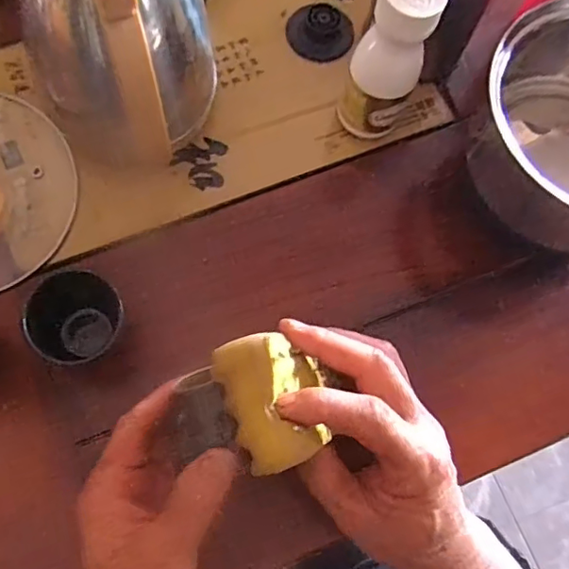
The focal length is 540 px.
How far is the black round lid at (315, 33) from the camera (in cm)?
44.4
